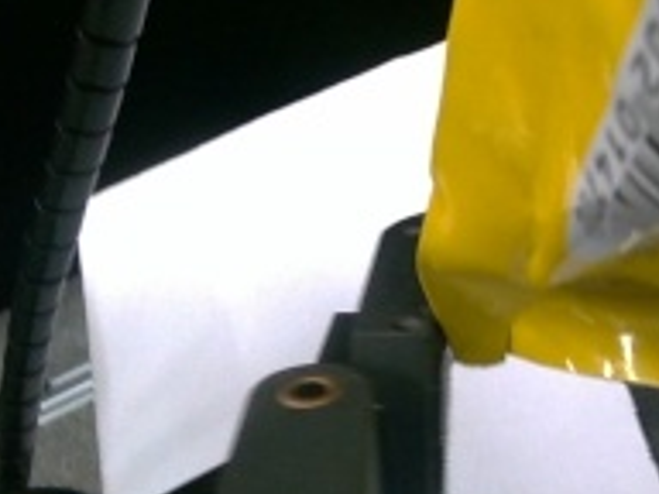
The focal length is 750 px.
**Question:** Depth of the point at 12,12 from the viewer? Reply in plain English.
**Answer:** The distance between the lens and the point at 12,12 is 938 millimetres.

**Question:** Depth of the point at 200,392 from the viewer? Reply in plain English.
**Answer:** The distance between the lens and the point at 200,392 is 286 millimetres.

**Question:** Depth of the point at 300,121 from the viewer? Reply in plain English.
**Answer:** The distance between the lens and the point at 300,121 is 386 millimetres.

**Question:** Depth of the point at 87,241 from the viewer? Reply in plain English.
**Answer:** The distance between the lens and the point at 87,241 is 378 millimetres.

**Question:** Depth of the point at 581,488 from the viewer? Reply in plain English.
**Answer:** The distance between the lens and the point at 581,488 is 205 millimetres.

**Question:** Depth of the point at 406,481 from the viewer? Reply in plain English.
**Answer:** The distance between the lens and the point at 406,481 is 82 millimetres.

